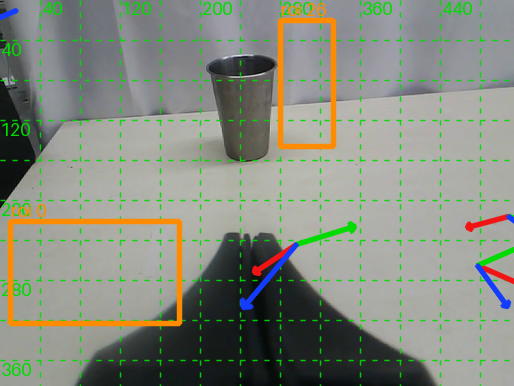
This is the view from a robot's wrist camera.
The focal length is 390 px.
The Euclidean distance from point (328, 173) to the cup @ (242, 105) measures one hundred thirty-five millimetres.
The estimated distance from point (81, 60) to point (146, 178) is two hundred fifty millimetres.
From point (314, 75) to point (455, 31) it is two hundred thirty-six millimetres.
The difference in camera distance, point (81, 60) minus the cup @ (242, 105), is one hundred thirty-six millimetres.
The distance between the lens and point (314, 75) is six hundred fifty-nine millimetres.
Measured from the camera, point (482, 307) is three hundred sixteen millimetres away.
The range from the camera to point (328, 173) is four hundred eighty-nine millimetres.
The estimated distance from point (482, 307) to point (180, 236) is two hundred seventy-five millimetres.
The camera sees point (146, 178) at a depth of five hundred millimetres.
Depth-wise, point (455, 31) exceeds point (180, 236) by two hundred forty-two millimetres.
